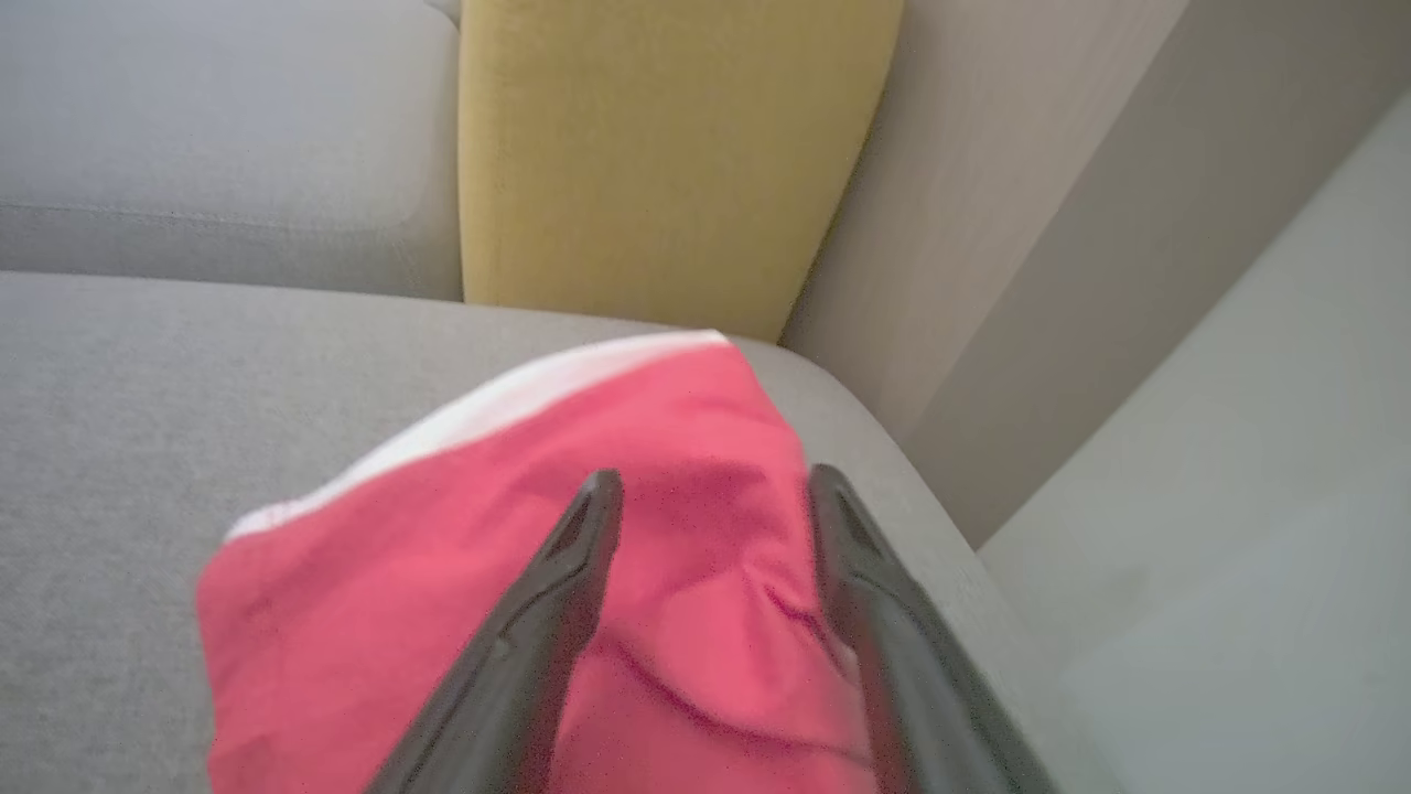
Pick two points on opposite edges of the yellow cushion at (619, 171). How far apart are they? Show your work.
Real span ≈ 31.3 cm
Endpoints: (458, 171), (852, 171)
Span in pixels = 852 - 458 = 394 px
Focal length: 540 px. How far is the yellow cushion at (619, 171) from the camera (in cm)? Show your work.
Distance from the camera = focal length * real span / span in pixels = 540 * 31.3 / 394 = 42.9 cm
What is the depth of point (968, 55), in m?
0.367
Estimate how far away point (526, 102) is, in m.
0.359
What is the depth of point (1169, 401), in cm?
45.6
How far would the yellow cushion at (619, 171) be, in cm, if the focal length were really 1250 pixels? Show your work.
Distance from the camera = focal length * real span / span in pixels = 1250 * 31.3 / 394 = 99.3 cm
